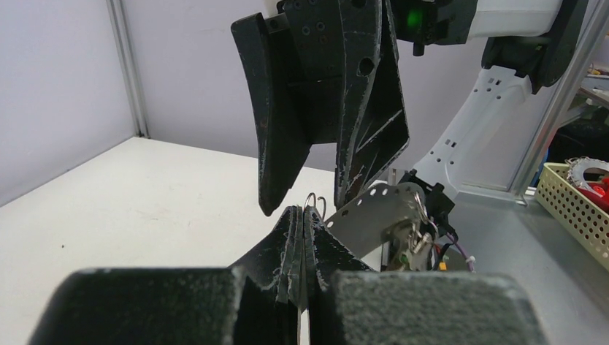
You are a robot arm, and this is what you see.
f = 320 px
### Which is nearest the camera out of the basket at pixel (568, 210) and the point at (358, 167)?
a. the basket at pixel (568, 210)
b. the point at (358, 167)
b.

